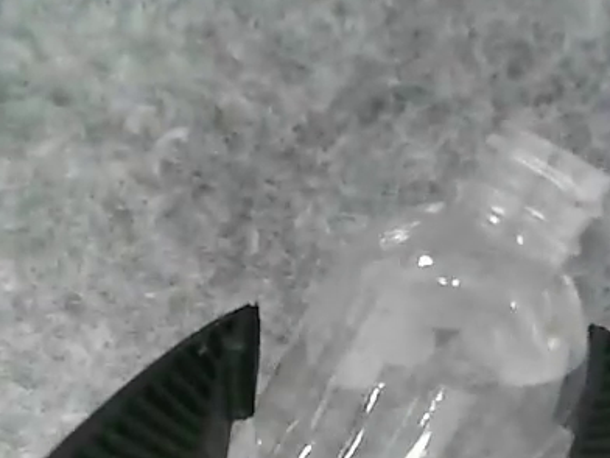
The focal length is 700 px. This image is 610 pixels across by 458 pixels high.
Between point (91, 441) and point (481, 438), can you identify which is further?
point (481, 438)

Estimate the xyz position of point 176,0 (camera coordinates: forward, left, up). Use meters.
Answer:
(0.120, 0.022, 0.039)

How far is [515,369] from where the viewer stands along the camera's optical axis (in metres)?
0.123

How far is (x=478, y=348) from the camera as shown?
123mm

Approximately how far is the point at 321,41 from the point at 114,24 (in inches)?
1.41

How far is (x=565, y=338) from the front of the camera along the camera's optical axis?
0.121 meters

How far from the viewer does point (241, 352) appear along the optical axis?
112 millimetres

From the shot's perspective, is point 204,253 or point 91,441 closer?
point 91,441

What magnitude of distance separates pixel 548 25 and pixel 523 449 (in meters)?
0.076

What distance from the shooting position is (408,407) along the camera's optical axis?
128mm

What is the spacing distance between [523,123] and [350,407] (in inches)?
2.36

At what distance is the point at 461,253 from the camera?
4.74 inches

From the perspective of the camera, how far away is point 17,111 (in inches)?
5.05

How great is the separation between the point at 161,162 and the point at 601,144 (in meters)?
0.079

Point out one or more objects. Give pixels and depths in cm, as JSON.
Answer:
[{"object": "topless bottle", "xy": [447, 374], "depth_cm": 12.5}]

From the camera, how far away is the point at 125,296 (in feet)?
0.449

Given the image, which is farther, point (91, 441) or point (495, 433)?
point (495, 433)

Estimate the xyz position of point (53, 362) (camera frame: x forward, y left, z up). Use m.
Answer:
(0.142, 0.050, -0.026)
